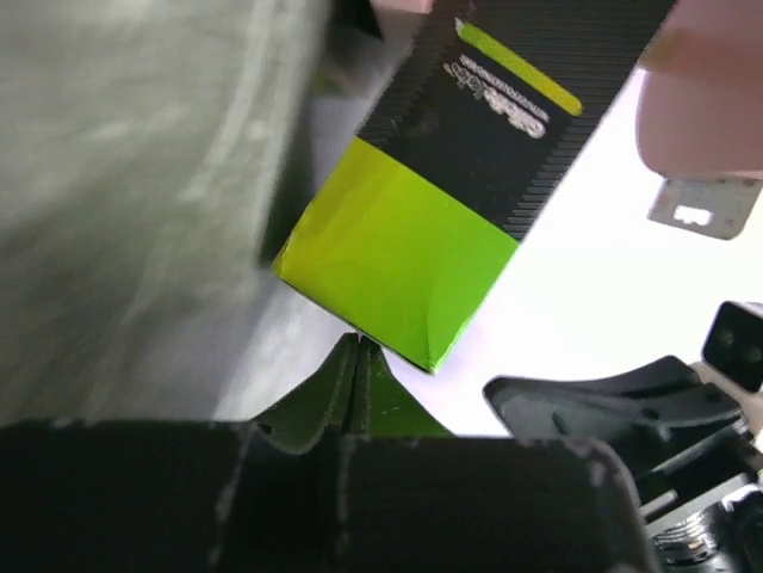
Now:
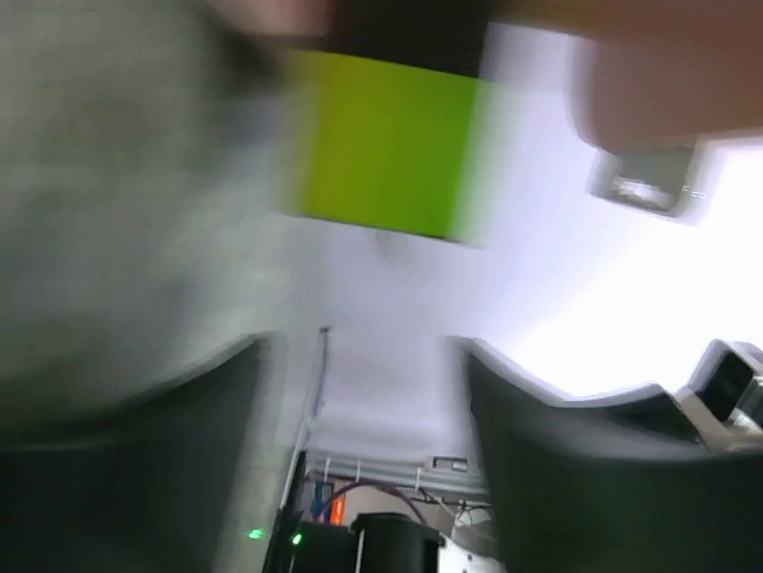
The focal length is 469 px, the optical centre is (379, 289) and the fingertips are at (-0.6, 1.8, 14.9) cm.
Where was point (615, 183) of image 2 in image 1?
[677, 213]
